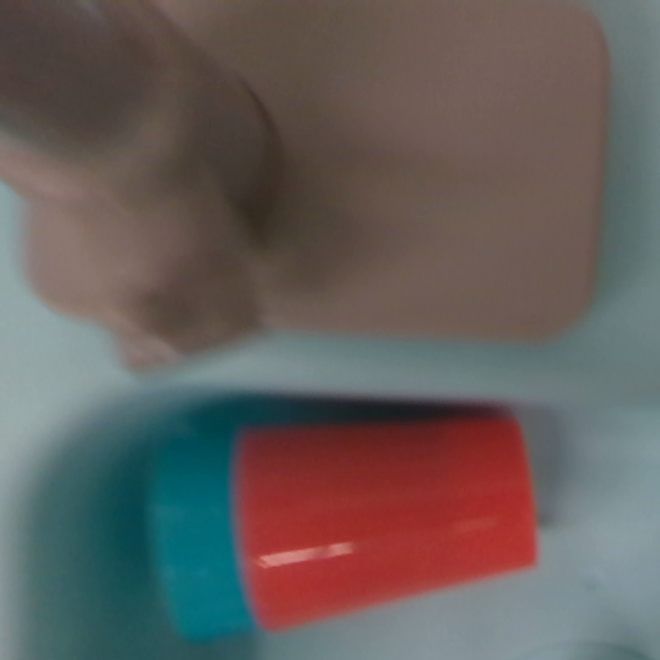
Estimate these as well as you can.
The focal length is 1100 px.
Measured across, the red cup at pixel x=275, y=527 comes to four centimetres.
